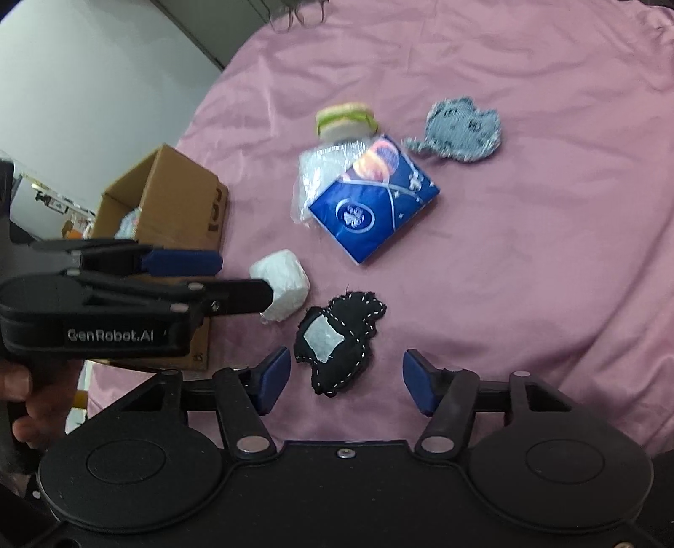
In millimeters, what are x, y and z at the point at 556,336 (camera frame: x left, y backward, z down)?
(-113, -139, 31)

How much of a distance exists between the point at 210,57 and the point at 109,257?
1.642 metres

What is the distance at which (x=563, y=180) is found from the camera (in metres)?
0.163

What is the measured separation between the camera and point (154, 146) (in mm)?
1172

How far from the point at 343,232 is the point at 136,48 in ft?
5.022

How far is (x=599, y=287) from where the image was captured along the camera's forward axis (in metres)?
0.135

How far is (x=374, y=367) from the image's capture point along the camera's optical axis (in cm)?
18.6

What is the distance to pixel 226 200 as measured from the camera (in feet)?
1.033

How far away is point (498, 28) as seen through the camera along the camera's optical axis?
0.230 meters

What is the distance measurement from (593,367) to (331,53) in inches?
16.33

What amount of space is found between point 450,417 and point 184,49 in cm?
174.3

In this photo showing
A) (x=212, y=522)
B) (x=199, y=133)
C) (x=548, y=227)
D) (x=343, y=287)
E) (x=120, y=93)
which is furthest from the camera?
(x=120, y=93)

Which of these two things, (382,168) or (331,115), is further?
(331,115)

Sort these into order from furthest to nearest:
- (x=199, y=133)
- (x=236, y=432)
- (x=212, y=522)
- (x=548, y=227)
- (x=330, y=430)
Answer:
(x=199, y=133)
(x=330, y=430)
(x=548, y=227)
(x=236, y=432)
(x=212, y=522)

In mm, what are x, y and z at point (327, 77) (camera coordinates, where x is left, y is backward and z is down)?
(21, -313, -232)

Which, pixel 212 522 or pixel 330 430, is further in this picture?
pixel 330 430

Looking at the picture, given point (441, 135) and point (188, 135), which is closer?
point (441, 135)

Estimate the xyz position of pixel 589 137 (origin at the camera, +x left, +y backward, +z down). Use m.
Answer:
(-0.178, -0.160, -0.102)

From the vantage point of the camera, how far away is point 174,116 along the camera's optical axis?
3.944ft

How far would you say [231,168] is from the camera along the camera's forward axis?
1.084ft

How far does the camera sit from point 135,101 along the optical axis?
1.004 meters

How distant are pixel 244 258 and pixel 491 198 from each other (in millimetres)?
209

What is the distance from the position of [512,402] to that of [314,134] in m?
0.287
